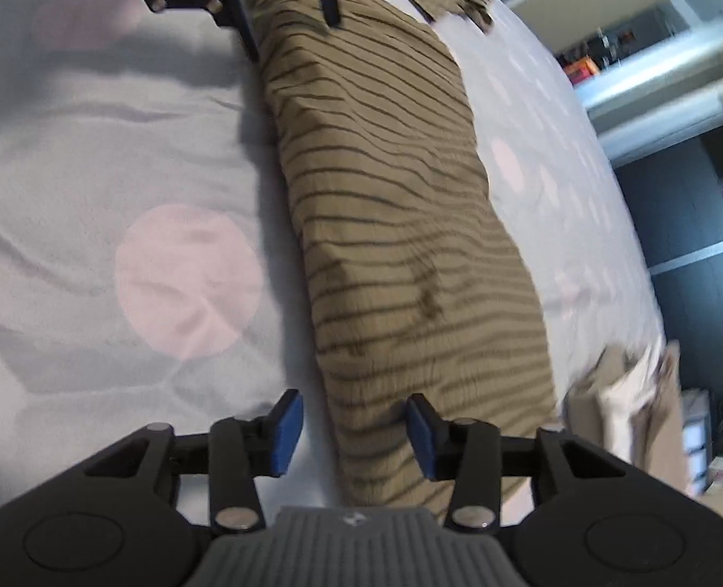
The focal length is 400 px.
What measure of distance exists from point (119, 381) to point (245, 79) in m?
0.19

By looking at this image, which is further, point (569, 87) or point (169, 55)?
point (569, 87)

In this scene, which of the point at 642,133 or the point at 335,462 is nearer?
the point at 335,462

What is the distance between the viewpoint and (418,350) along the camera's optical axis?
18.1 cm

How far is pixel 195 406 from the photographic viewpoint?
152 mm

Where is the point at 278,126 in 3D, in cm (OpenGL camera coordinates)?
(-4.3, 8.9, -19.7)

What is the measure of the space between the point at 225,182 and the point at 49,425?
0.466ft

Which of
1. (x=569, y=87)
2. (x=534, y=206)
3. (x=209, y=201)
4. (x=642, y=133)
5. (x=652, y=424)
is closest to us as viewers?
(x=209, y=201)

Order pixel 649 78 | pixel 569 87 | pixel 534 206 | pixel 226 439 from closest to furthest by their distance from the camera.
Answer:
pixel 226 439, pixel 534 206, pixel 569 87, pixel 649 78

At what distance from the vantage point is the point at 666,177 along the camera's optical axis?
1.83 m

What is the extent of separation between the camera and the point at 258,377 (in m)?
0.17

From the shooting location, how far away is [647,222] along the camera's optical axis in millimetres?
1944

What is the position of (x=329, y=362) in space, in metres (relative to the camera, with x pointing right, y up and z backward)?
(-0.013, -0.029, -0.168)

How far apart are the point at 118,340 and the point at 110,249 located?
1.56 inches

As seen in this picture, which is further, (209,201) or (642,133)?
(642,133)

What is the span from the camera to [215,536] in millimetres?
52

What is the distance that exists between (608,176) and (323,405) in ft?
4.52

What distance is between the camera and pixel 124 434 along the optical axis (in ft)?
0.42

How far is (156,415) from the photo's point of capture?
0.14 meters

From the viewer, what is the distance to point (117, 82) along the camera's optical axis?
0.16 m

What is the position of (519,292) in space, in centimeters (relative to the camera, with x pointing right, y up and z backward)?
(11.4, 0.2, -27.4)

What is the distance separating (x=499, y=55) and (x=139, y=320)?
0.78 metres

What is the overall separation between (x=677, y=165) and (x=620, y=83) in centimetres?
164.6
